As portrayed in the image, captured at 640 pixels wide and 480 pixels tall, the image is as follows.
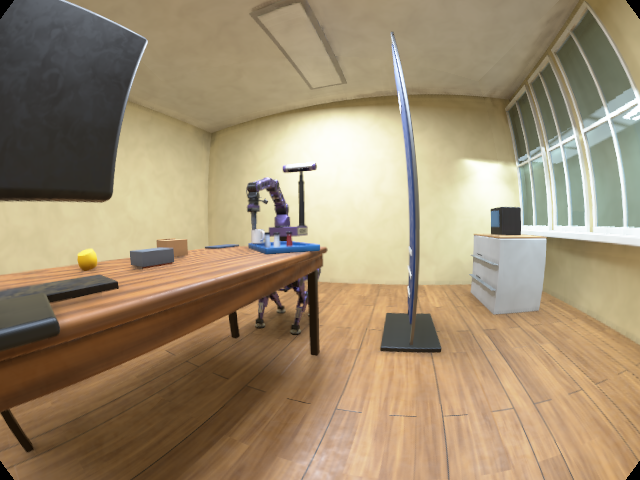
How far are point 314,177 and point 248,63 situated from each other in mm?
2021

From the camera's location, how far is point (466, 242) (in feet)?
9.735

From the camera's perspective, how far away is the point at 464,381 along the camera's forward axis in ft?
3.211

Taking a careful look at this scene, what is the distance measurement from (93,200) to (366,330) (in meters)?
1.954

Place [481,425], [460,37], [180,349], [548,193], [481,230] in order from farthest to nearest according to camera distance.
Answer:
[481,230] → [548,193] → [460,37] → [180,349] → [481,425]

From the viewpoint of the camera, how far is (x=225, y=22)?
1.495 metres

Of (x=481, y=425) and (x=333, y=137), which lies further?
(x=333, y=137)

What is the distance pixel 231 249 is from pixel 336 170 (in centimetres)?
254.2

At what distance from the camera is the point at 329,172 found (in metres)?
3.573

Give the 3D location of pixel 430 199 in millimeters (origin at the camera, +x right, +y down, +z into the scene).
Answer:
(1604, -588, 3111)

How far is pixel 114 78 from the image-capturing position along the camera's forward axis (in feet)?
0.772

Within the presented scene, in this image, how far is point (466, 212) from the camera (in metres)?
2.943

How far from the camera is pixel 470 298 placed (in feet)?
7.754

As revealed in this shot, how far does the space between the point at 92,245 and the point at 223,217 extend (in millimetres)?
2547

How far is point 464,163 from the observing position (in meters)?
2.895

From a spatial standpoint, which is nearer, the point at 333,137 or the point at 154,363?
the point at 154,363

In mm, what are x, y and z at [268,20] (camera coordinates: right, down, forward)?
(-500, -2130, 1524)

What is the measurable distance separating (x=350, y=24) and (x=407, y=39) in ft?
2.234

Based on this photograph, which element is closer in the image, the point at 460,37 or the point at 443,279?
the point at 460,37

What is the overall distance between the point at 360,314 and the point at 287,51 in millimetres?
3011

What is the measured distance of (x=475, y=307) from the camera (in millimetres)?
2060

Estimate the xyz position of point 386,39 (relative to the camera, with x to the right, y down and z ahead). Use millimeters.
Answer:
(746, -2251, 1875)

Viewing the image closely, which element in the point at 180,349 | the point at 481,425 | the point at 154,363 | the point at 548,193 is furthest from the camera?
the point at 548,193
